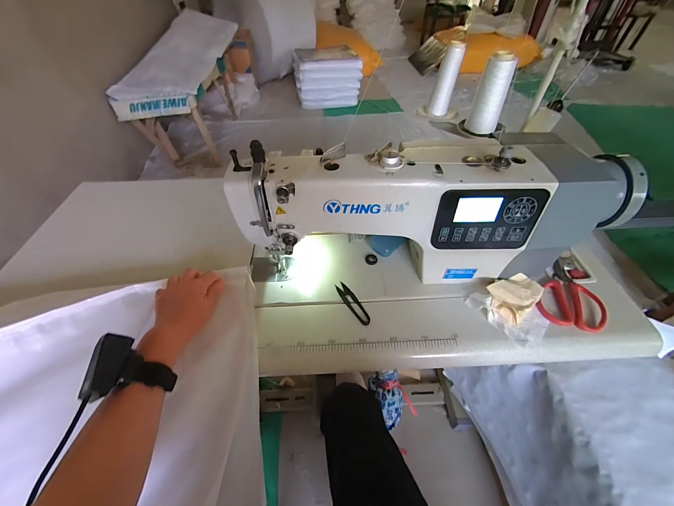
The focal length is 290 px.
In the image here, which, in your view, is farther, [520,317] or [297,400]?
[297,400]

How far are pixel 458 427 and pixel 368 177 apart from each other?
1.026m

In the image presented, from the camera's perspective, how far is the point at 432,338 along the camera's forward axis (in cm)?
48.3

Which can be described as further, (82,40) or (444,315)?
(82,40)

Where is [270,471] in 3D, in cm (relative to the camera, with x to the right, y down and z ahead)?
(-21.4, 70.2, 92.8)

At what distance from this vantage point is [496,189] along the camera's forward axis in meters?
0.389

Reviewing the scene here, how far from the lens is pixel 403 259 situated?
591 mm

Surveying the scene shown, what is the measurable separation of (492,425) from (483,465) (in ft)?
0.917

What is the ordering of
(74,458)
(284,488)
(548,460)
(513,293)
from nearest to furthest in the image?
(74,458), (513,293), (548,460), (284,488)

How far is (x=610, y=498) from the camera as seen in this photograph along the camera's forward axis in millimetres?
513

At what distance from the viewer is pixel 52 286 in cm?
68.8

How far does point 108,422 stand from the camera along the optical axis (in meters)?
0.307

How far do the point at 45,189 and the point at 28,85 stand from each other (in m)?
0.482

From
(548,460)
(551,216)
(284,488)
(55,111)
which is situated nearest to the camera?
(551,216)

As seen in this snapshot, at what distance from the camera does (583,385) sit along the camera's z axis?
24.92 inches

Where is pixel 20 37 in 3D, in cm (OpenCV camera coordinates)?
(-142.8, -97.3, 130.1)

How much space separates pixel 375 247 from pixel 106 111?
2117mm

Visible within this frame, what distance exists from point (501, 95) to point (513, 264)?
0.429 meters

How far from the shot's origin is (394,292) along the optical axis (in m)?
0.540

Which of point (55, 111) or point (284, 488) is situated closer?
point (284, 488)

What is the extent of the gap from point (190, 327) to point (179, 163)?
2116mm

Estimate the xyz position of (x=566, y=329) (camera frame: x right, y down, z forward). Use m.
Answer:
(0.386, 0.129, 0.484)

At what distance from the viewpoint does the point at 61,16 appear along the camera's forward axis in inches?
59.01
